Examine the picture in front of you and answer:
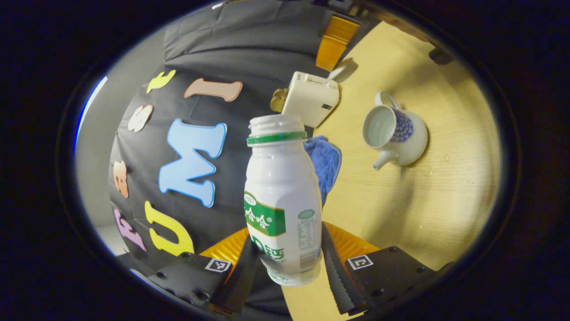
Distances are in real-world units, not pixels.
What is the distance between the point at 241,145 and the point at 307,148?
0.27 metres

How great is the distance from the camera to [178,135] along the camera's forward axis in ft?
1.72

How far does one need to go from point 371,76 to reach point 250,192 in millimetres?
411

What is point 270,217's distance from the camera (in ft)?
0.26

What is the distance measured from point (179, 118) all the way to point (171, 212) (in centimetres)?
52.5

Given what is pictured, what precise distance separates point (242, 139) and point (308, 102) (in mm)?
309

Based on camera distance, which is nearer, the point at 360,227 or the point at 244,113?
the point at 360,227

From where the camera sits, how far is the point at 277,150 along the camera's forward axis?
0.08 m

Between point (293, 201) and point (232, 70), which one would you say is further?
point (232, 70)

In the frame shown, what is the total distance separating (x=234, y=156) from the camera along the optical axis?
0.55 meters

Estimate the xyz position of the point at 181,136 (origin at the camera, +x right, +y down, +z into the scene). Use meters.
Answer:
(-0.489, -0.140, 0.524)

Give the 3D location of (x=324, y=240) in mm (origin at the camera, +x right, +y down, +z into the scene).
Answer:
(33, 75, 101)

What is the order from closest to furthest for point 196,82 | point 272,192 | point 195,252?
point 272,192, point 195,252, point 196,82

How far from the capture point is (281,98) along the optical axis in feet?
1.50

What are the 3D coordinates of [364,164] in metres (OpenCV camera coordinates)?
(0.166, 0.003, 0.266)

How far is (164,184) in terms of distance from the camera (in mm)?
482

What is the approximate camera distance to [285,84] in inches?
24.06

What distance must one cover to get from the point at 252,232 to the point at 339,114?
0.45 meters

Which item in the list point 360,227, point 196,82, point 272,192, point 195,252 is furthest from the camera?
point 196,82

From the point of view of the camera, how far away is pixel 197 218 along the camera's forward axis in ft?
1.60

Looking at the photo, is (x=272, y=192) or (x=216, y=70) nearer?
(x=272, y=192)

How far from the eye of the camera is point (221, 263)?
6.3 cm

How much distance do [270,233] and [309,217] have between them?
0.03 m
